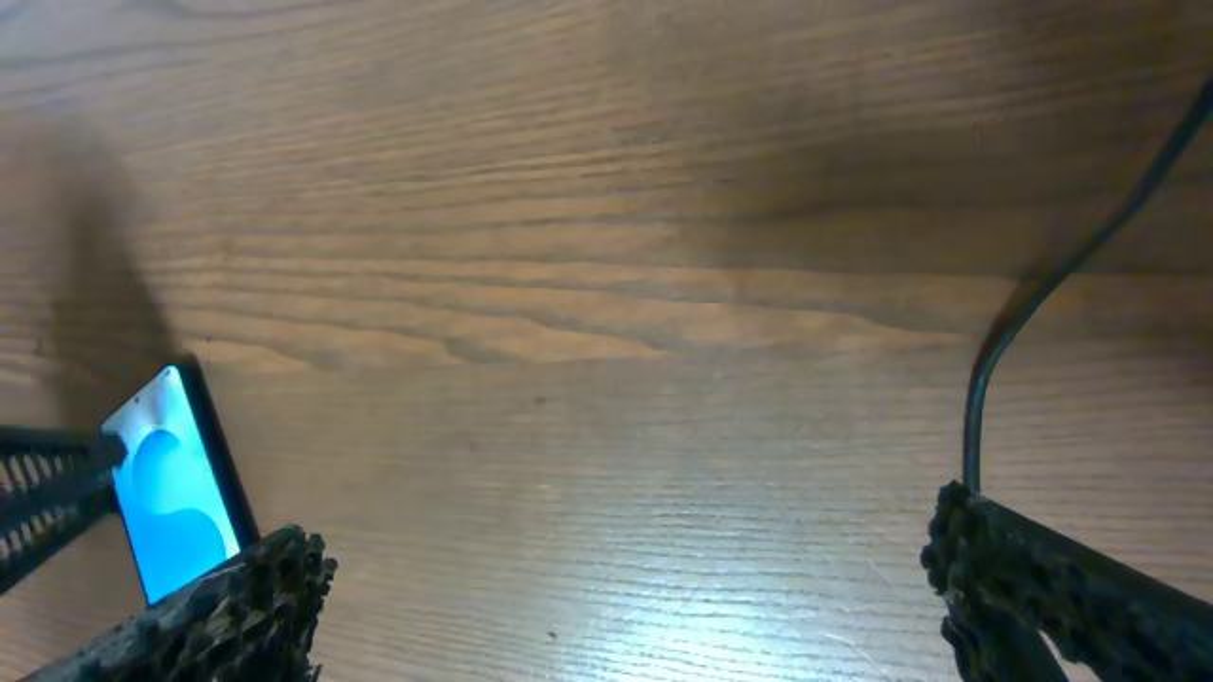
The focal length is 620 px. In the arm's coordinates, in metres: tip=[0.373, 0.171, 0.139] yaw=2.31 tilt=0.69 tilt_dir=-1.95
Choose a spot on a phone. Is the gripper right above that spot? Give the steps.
Phone: at (182, 504)
Spot straight below the gripper: (735, 497)
Gap right in the image ≈ -0.280 m
Gap up in the image ≈ -0.012 m
Image right, in the arm's axes = (cos(yaw), sin(yaw)) = (cos(2.31), sin(2.31)) = (-0.674, 0.739)
Image up, in the arm's axes = (-sin(yaw), cos(yaw)) = (-0.739, -0.674)
Move = gap right × image right + gap up × image up = -0.280 × (-0.674, 0.739) + (-0.012) × (-0.739, -0.674) = (0.198, -0.199) m
Target = tip + move = (0.373, 0.171) + (0.198, -0.199) = (0.571, -0.028) m
Distance to move = √(0.198² + (-0.199)²) = 0.281 m
Lined up (within 0.02 m)? 0.281 ≥ 0.02, so no
